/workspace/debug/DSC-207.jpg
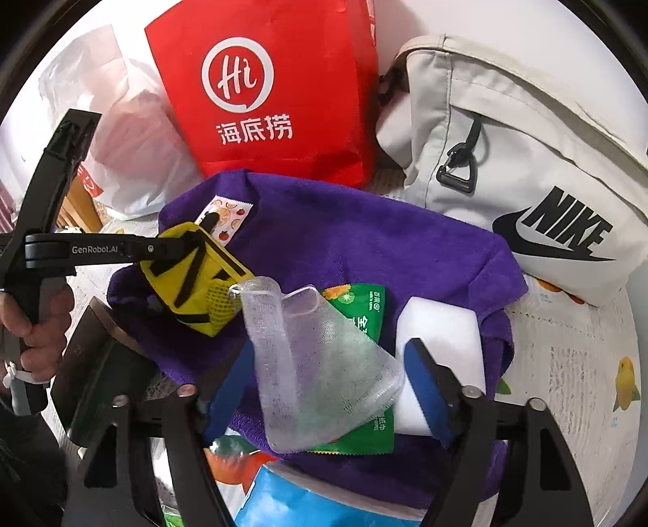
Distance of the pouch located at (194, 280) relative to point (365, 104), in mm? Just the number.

216

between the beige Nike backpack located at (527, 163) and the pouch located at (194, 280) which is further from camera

pouch

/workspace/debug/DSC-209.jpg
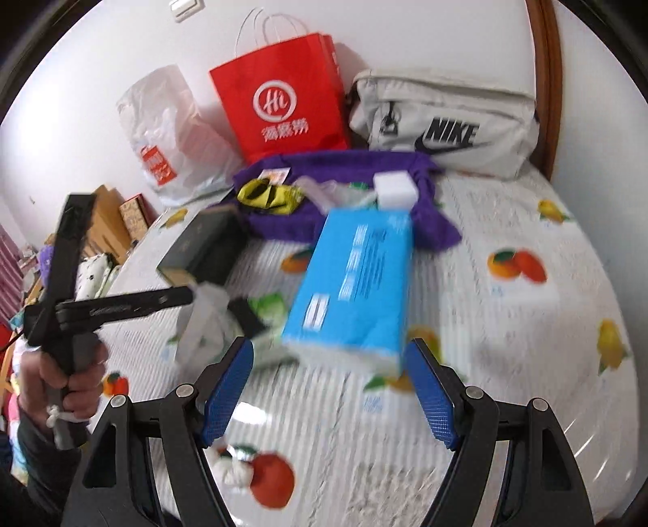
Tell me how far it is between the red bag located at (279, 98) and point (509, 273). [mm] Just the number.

462

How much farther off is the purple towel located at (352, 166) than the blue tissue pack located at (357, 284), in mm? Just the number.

235

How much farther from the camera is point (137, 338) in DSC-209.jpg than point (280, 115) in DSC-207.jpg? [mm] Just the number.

79

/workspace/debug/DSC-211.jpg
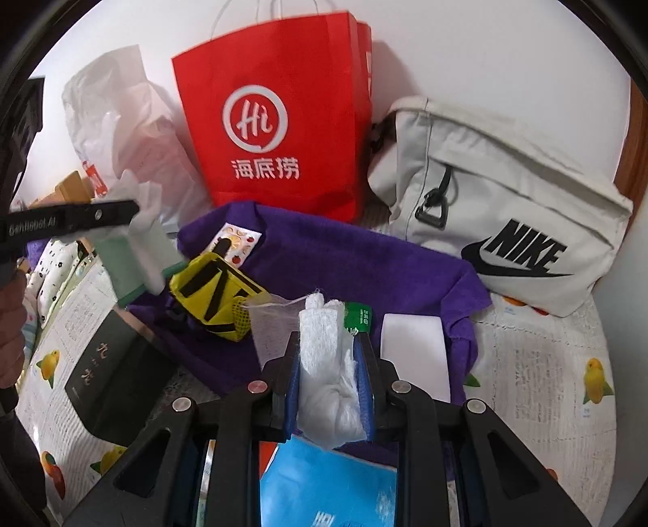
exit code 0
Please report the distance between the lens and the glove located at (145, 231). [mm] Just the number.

153

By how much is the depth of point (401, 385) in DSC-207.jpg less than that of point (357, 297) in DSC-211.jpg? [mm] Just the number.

134

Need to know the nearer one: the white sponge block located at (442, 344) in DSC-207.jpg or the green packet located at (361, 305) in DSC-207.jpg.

white sponge block

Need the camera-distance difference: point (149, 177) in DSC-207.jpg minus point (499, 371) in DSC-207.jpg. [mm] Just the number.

135

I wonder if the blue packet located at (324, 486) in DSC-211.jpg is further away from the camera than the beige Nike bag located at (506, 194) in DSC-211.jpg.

no

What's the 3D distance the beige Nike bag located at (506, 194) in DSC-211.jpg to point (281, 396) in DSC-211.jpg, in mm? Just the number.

239

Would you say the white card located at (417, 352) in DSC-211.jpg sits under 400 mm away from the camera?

yes

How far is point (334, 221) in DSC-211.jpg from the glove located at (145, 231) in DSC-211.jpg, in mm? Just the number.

201

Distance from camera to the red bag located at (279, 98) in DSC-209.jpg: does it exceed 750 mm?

no

